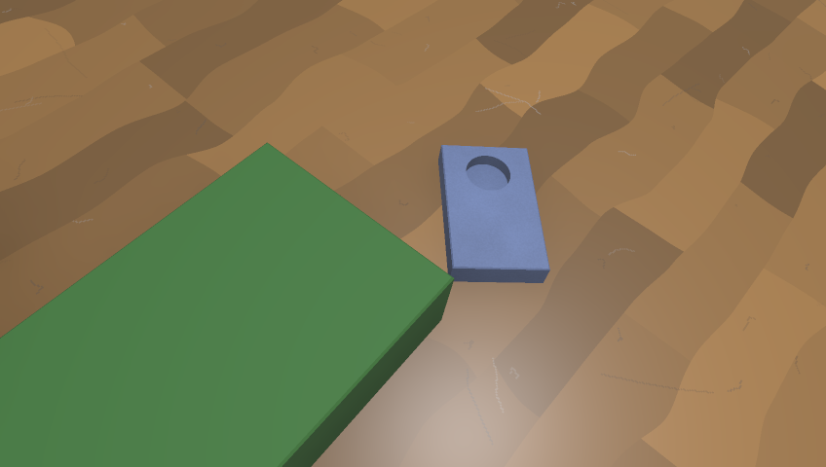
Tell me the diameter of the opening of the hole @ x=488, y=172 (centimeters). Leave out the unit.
1.9
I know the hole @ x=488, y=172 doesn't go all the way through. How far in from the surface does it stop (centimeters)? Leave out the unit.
0.6
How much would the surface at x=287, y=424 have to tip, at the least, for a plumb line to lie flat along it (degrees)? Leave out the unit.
90
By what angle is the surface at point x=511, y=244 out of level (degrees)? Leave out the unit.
0
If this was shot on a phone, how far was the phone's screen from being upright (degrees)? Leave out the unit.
55
